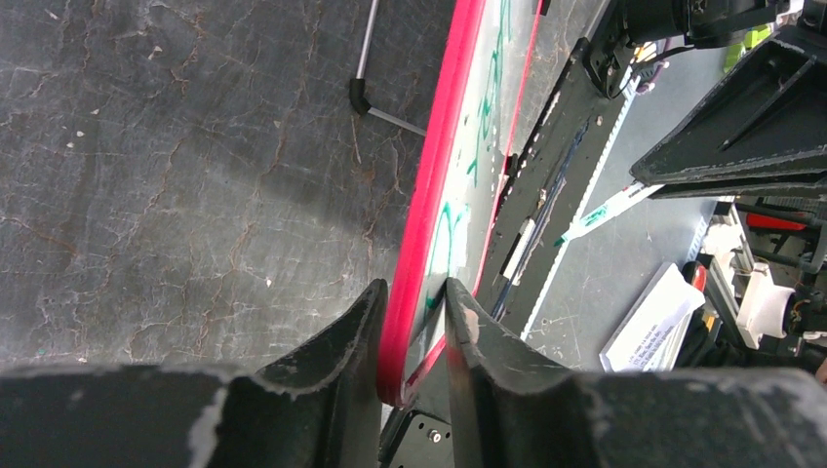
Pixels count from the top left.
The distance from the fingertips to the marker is 14.1 centimetres.
